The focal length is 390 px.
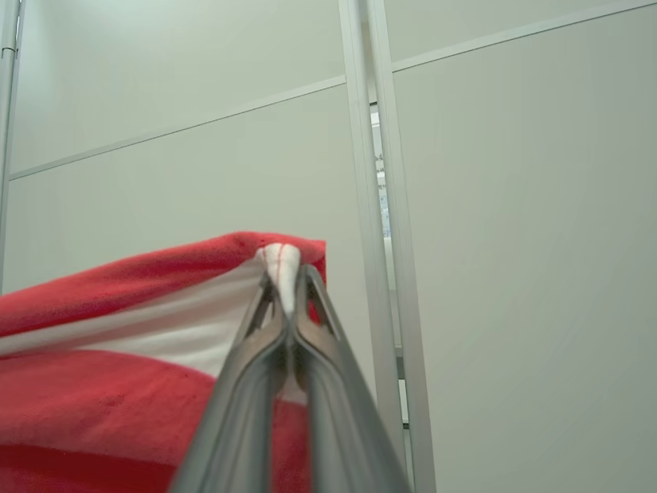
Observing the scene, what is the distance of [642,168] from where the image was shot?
1.437ft

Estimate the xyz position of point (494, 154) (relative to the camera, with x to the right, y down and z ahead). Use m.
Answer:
(0.184, -0.103, 0.464)

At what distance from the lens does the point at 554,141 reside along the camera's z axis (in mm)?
455

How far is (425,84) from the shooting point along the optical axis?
0.484 meters

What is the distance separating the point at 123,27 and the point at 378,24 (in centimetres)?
39.8

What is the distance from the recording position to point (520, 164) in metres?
0.458

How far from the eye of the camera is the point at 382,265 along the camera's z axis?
18.42 inches

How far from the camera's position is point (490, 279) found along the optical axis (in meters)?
0.451

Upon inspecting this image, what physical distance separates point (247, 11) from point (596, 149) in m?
0.464

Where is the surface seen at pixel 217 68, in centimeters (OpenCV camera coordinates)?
(-15.6, -25.2, 53.0)

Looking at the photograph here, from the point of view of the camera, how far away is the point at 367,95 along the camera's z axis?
49.4 cm

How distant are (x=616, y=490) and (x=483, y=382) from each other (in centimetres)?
15.8

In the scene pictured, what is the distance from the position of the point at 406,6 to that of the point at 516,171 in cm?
24.8

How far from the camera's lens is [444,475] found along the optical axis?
44.0 cm

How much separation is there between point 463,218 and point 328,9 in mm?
320

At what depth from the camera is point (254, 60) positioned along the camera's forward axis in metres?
0.521

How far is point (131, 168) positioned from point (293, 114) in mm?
254

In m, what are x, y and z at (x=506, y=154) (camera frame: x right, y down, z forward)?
(0.197, -0.103, 0.461)
